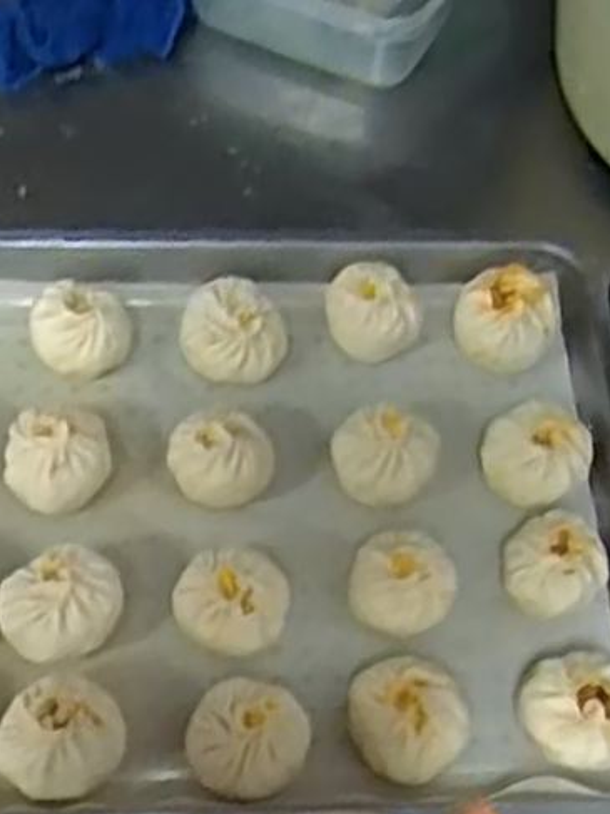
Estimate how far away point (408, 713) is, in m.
0.596
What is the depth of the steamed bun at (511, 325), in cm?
74.2
